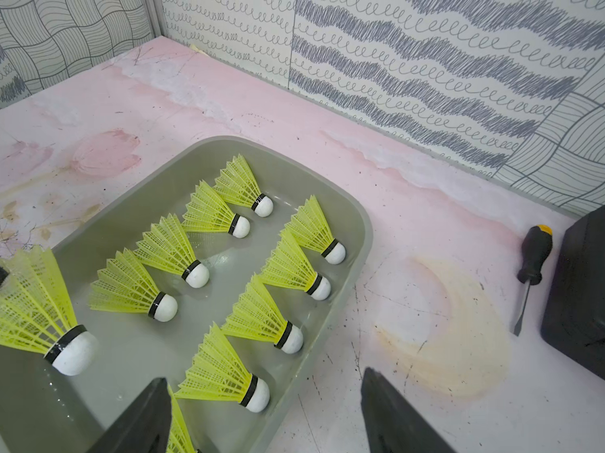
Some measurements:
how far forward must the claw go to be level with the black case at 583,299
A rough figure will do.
15cm
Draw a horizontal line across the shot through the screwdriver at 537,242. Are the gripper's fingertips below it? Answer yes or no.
yes
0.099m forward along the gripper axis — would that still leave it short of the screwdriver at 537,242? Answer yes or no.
yes
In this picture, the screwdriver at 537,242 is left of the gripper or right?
right
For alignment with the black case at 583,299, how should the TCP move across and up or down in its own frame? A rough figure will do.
31cm right, then 8cm down
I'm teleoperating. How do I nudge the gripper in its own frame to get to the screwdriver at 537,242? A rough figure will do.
34cm right, then 7cm down, then 24cm forward
